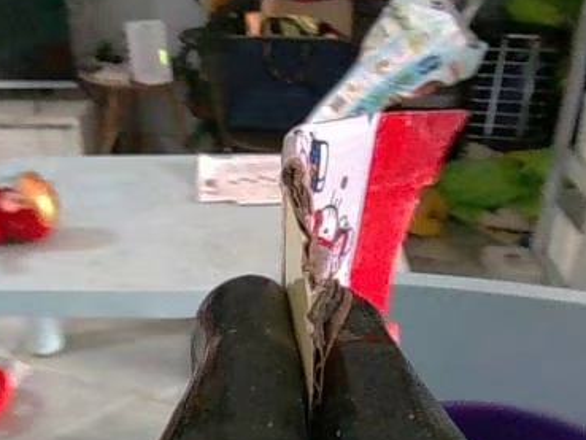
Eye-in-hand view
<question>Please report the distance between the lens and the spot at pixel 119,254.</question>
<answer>94.2 cm</answer>
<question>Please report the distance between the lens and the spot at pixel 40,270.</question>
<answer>89.5 cm</answer>
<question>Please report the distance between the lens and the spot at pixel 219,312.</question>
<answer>8.1 cm</answer>
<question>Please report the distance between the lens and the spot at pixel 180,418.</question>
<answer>6.5 cm</answer>
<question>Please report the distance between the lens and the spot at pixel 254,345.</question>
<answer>7.3 cm</answer>
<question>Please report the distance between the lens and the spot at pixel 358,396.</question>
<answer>6.6 cm</answer>
